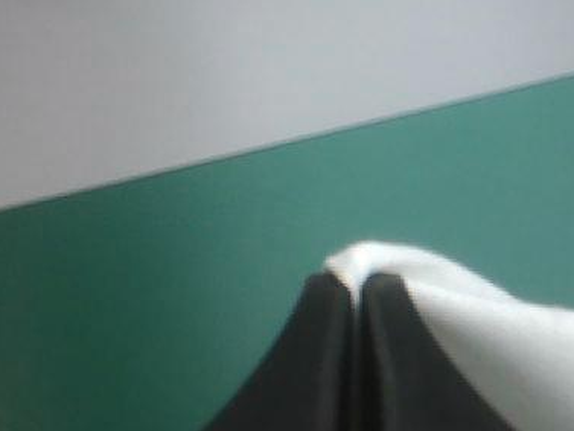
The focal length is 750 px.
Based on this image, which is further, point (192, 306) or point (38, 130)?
point (38, 130)

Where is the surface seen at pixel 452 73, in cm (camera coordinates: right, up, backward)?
(39.8, 33.9, -175.9)

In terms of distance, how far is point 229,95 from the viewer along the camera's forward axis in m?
1.82

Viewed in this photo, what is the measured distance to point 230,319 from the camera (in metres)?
0.57

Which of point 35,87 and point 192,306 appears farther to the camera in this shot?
point 35,87

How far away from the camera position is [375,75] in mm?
1788

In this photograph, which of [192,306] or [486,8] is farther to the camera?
[486,8]

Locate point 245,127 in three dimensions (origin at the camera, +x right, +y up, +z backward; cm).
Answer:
(-9.6, 20.5, -175.0)

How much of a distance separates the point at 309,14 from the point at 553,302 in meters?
1.53

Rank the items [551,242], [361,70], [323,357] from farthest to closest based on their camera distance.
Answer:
[361,70] → [551,242] → [323,357]

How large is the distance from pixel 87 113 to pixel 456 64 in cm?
89.6

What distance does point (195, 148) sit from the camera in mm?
1735

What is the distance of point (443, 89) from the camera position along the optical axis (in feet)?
5.69

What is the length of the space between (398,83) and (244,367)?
132.3cm

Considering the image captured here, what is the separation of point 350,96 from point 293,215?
3.910ft

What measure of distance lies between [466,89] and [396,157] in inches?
46.19

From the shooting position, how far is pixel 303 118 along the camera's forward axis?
174.3 centimetres

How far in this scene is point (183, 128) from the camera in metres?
1.77

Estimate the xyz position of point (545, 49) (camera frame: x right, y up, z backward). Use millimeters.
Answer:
(632, 404, -1769)

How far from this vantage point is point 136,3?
6.769 feet

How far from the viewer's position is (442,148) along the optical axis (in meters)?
0.63

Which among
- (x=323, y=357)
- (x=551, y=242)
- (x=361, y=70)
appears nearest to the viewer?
(x=323, y=357)
